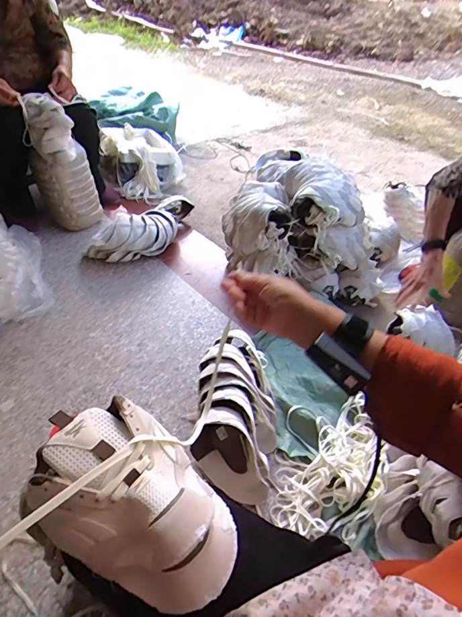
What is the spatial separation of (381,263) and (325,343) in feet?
3.948

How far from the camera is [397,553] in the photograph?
0.721 meters

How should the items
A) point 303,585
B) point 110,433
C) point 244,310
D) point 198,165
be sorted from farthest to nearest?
point 198,165 > point 244,310 > point 110,433 > point 303,585

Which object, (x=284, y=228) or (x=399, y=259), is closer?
(x=284, y=228)

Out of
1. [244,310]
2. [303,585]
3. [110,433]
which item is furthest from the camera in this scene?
[244,310]

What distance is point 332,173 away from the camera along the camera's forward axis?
1.249m

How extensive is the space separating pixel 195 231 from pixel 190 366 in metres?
0.675

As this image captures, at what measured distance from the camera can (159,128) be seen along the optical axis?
2006 mm

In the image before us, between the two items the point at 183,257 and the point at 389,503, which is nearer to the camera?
the point at 389,503

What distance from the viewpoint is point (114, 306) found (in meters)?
1.219

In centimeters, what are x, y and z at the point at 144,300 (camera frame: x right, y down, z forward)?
(-28.1, -2.5, 124.0)

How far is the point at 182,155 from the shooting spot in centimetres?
227.5

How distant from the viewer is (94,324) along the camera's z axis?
1.156 metres

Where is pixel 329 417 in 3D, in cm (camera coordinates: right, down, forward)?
(24.4, 27.1, 94.5)

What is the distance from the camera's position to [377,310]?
52.74 inches

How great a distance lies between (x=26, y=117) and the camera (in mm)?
1248

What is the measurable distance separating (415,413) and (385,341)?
0.083 m

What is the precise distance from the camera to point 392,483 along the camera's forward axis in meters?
0.809

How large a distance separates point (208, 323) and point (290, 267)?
33.6 cm

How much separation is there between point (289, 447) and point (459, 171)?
3.187ft

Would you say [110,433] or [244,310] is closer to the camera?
[110,433]

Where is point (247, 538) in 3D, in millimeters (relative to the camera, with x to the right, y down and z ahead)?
(16, 226, 375)

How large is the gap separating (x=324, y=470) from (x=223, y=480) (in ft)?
0.717
